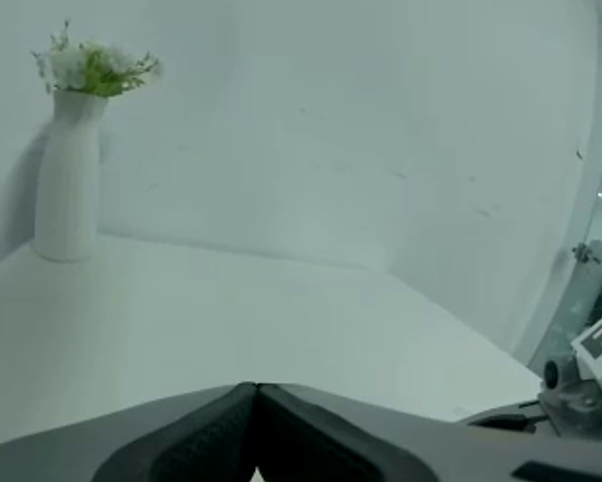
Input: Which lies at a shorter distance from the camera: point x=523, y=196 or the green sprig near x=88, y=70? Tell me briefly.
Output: That's the green sprig near x=88, y=70.
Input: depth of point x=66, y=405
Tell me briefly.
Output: Close to 15.8 cm.
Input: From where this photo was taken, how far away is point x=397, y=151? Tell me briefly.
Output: It's about 67.3 cm away.
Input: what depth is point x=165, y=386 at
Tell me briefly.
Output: Its depth is about 21.7 cm.
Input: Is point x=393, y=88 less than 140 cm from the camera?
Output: yes
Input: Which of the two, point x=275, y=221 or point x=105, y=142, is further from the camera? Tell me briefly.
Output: Point x=275, y=221, it's more distant.
